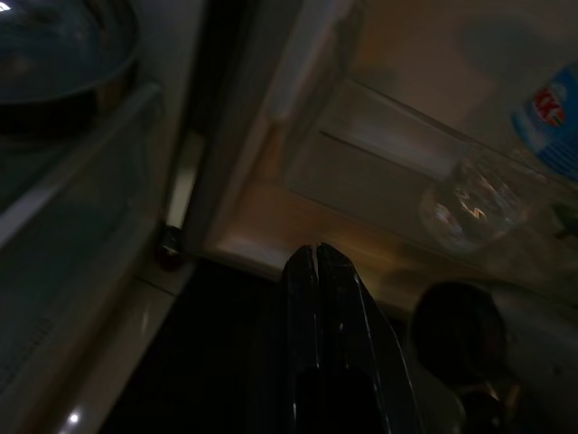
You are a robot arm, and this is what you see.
Question: What distance is pixel (x=293, y=345) from the camera at?
A: 3.9 cm B: 7.1 cm
Answer: B

Question: Distance between pixel (x=362, y=366) and pixel (x=315, y=334) please
Use cm.
Answer: 1.2 cm.

Question: From the camera, how far is pixel (x=315, y=334)?
A: 3.4 cm B: 15.9 cm C: 7.3 cm
Answer: C

Question: the depth at pixel (x=362, y=366)?
A: 3.8 cm B: 2.2 cm C: 6.6 cm D: 11.4 cm
Answer: C

